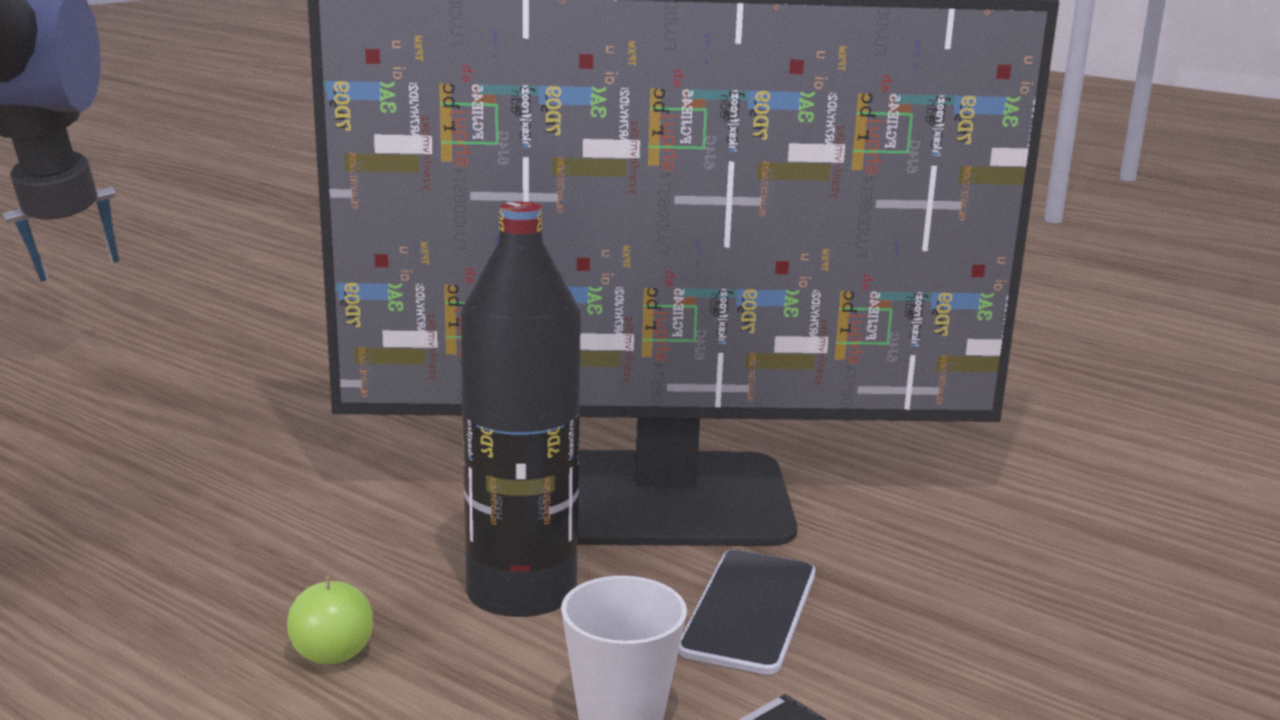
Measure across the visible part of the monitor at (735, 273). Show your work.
True span: about 58.9 cm
Edge pixels: (323, 273), (1021, 273)
Span in pixels = 1021 - 323 = 698 px
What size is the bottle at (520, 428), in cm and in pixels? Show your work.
True span: about 31.7 cm
Edge pixels: (520, 201), (520, 616)
Span in pixels = 616 - 201 = 415 px
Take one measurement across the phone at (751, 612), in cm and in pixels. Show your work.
True span: about 7.7 cm
Edge pixels: (703, 594), (794, 628)
Span in pixels = sqrt((794 - 703)^2 + (628 - 594)^2) = 97 px
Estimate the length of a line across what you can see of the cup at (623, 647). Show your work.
True span: about 7.2 cm
Edge pixels: (567, 647), (678, 647)
Span in pixels = 678 - 567 = 111 px
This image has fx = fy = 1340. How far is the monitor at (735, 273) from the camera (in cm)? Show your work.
Depth = focal length * true span / span in pixels = 1340 * 58.9 / 698 = 113.1 cm
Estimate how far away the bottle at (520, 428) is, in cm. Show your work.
Depth = focal length * true span / span in pixels = 1340 * 31.7 / 415 = 102.4 cm
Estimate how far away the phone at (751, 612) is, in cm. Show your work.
Depth = focal length * true span / span in pixels = 1340 * 7.7 / 97 = 106.4 cm
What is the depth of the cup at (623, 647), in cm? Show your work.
Depth = focal length * true span / span in pixels = 1340 * 7.2 / 111 = 86.9 cm
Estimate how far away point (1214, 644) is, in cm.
101.5
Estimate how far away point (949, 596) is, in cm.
106.8
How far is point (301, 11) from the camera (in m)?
4.286
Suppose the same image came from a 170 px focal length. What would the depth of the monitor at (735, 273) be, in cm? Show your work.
Depth = focal length * true span / span in pixels = 170 * 58.9 / 698 = 14.3 cm
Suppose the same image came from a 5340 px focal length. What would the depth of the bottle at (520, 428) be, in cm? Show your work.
Depth = focal length * true span / span in pixels = 5340 * 31.7 / 415 = 407.9 cm
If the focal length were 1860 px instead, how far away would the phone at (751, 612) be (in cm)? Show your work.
Depth = focal length * true span / span in pixels = 1860 * 7.7 / 97 = 147.6 cm
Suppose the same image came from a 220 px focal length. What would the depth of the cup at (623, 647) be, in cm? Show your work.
Depth = focal length * true span / span in pixels = 220 * 7.2 / 111 = 14.3 cm
